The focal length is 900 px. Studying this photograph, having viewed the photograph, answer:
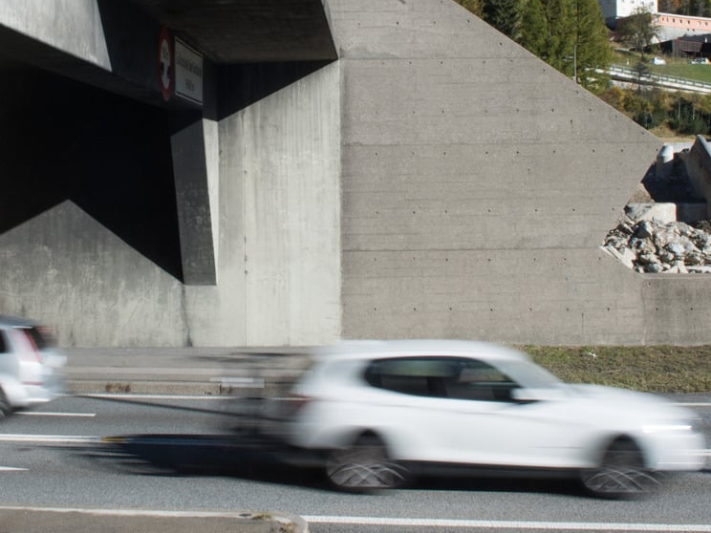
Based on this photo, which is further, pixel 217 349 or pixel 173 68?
pixel 217 349

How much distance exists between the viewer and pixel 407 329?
1806cm

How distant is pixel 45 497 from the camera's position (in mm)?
8420

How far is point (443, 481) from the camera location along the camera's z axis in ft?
29.5

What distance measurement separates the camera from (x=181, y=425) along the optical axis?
1198 centimetres

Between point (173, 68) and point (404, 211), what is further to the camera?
point (404, 211)

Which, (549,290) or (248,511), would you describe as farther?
(549,290)

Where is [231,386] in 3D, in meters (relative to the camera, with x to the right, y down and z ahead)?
(-1.99, 1.93, 14.54)

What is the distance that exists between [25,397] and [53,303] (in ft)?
21.5

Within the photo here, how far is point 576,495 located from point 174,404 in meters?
7.10

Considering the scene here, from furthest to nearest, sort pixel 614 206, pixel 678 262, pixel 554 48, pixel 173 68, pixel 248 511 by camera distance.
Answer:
pixel 554 48, pixel 678 262, pixel 614 206, pixel 173 68, pixel 248 511

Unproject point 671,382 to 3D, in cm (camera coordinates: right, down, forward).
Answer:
(524, 193, 1480)

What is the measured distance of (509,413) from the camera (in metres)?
8.12

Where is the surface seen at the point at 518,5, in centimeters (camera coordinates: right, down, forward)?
(1431, -2295, 7851)

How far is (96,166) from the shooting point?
18489 millimetres

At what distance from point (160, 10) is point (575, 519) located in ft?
31.0

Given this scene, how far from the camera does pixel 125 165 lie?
1843 cm

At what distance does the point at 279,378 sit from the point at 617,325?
9453mm

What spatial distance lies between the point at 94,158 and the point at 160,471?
10.6 m

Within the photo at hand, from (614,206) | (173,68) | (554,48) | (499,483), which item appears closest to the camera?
(499,483)

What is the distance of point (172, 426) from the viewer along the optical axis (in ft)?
39.1

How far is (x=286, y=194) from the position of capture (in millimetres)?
18300

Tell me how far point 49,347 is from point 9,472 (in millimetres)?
3409
